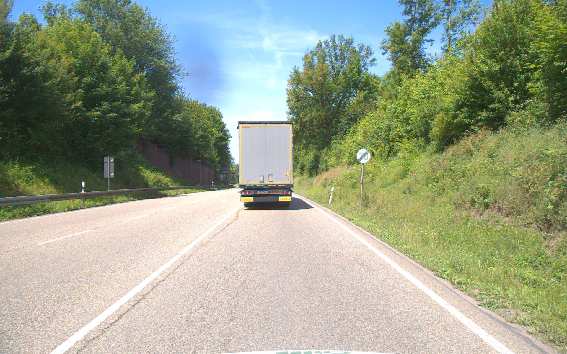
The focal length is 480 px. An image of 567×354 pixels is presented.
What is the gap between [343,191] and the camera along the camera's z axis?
30364mm

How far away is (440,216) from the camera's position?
497 inches

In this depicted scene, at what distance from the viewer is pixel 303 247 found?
1038 centimetres

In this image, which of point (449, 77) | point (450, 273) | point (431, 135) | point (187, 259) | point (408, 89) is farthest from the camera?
point (408, 89)

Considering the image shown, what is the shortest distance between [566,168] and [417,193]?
7266 millimetres

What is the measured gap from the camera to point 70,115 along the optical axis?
29.2 meters

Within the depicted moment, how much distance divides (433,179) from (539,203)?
6758mm

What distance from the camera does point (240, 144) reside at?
71.2 feet

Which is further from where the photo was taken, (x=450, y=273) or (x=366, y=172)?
(x=366, y=172)

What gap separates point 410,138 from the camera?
950 inches

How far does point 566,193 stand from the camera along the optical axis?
8787 millimetres

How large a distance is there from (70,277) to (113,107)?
1167 inches

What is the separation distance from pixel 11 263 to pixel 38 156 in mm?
22564

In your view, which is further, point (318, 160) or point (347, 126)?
point (318, 160)

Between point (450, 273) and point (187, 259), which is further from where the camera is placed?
point (187, 259)

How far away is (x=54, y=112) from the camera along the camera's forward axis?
1135 inches

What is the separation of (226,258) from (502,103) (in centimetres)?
1086

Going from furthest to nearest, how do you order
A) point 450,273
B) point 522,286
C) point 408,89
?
1. point 408,89
2. point 450,273
3. point 522,286

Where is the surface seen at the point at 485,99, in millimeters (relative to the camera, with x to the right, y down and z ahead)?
(6749, -2438, 16273)

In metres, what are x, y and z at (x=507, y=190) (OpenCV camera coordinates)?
(4.89, 0.34, 10.62)

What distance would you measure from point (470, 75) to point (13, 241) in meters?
14.9

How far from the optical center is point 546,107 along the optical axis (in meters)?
12.2

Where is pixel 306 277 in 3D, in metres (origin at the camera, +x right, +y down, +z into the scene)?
(0.29, 1.51, 7.33)
